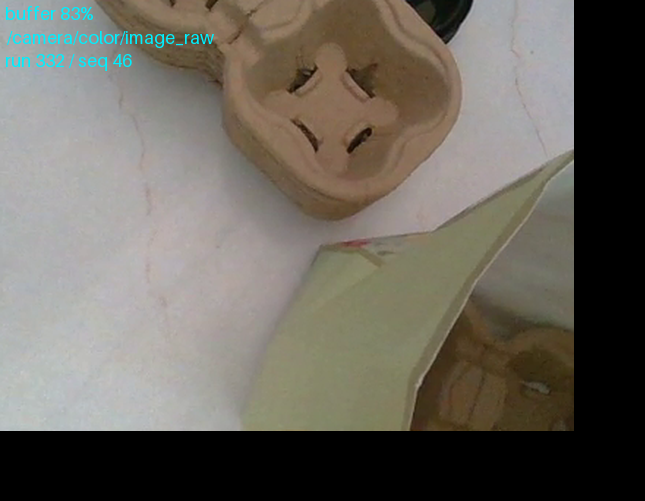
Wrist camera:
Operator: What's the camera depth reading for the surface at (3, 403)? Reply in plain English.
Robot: Close to 312 mm.
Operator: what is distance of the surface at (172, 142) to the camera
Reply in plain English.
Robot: The depth is 352 mm.
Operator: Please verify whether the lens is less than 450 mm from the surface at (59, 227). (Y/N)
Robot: Y
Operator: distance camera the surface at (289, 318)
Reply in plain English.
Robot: Somewhere near 314 mm.
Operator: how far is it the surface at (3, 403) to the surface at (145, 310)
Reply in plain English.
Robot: Roughly 86 mm in a straight line.
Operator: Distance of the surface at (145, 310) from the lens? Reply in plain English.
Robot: Its depth is about 330 mm.
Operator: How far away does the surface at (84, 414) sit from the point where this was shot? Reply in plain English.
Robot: Close to 315 mm.
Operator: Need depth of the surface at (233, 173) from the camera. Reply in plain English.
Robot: I'd say 352 mm.
